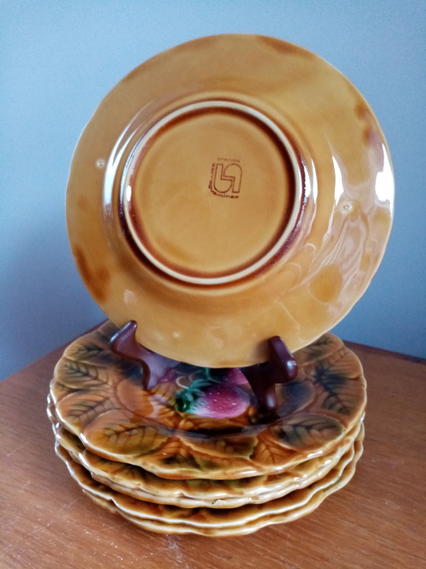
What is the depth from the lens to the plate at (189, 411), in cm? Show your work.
Opposite edges: (50, 395), (363, 413)
Actual size across the view ~ 21.1 cm
Size in the image = sqrt((363 - 50)**2 + (413 - 395)**2) = 314 px
Focal length ~ 430 px
Depth = focal length * actual size / size in the image = 430 * 21.1 / 314 = 28.9 cm
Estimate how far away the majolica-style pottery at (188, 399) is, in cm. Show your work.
Opposite edges: (49, 391), (366, 407)
Actual size across the view ~ 21.3 cm
Size in the image = sqrt((366 - 49)**2 + (407 - 391)**2) = 317 px
Depth = focal length * actual size / size in the image = 430 * 21.3 / 317 = 28.9 cm
